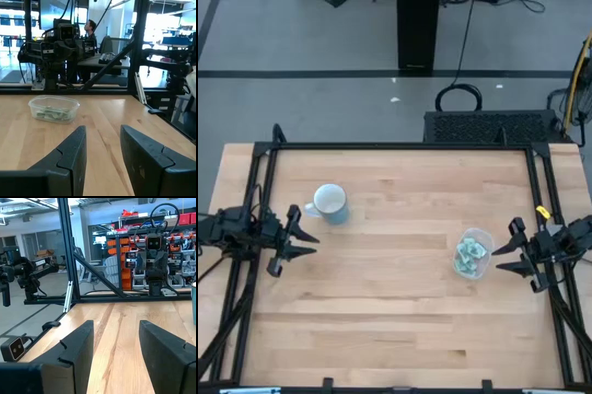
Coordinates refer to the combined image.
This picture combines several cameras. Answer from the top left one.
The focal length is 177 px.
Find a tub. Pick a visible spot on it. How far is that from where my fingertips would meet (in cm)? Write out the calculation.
Where the fingertips would meet: pixel (102, 130), depth ≈ 11.0 cm
Tub: pixel (54, 109), depth ≈ 50.6 cm
Ahead = object depth − fingertip depth = 50.6 − 11.0 = 39.6 cm
Right of the fingertips ≈ -10.1 cm
Down from the fingertips ≈ 0.7 cm
Distance = √(ahead² + right² + down²) = √(39.6² + (-10.1)² + 0.7²) = 40.9 cm
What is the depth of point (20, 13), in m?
4.381
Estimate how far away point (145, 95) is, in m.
0.798
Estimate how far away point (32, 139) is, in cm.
42.4
